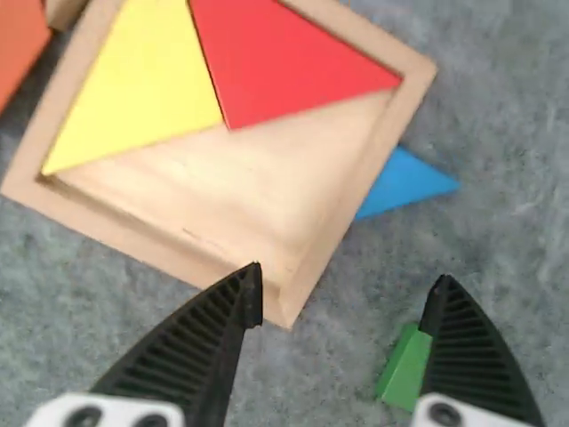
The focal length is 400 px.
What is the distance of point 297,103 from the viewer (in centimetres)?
15.4

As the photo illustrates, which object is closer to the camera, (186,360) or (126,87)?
(186,360)

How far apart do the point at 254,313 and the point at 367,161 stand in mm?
78

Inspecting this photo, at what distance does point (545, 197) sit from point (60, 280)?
0.677 feet

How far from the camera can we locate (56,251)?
0.16m

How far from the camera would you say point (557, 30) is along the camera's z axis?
0.17 m

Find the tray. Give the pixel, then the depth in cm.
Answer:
(328,240), 16.2 cm

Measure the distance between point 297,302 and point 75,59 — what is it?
4.95 inches

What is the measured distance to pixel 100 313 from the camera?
167mm

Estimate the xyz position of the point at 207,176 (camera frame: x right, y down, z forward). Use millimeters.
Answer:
(-29, -13, 161)

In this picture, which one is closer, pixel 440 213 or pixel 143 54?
pixel 143 54

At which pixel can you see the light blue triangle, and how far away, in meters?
[404, 182], 0.164 meters

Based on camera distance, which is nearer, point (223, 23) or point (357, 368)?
point (223, 23)

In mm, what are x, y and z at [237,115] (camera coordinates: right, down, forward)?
(-16, -36, 154)

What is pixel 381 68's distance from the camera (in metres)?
0.15

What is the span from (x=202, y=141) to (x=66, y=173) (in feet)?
0.18

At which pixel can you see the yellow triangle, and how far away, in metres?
[142, 89], 0.154 metres

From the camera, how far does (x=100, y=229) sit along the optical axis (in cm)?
15.9

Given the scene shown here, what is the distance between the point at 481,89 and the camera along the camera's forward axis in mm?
168

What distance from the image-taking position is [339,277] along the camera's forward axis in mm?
174
